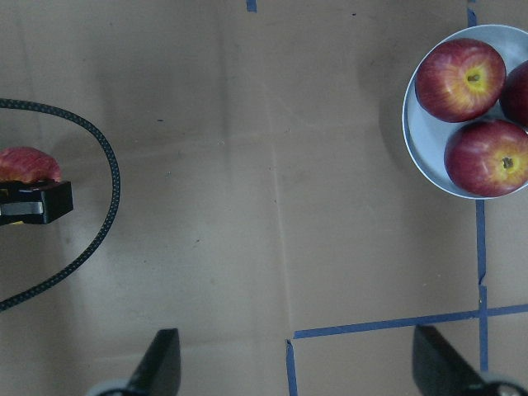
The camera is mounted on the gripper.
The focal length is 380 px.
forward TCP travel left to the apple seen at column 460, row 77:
8.2 inches.
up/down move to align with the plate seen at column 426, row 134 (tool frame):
Up: 4.0 inches.
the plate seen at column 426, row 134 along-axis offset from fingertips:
10.7 inches.
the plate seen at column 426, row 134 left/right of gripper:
Right.
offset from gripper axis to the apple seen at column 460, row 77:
Right: 6.5 inches, up: 5.8 inches.
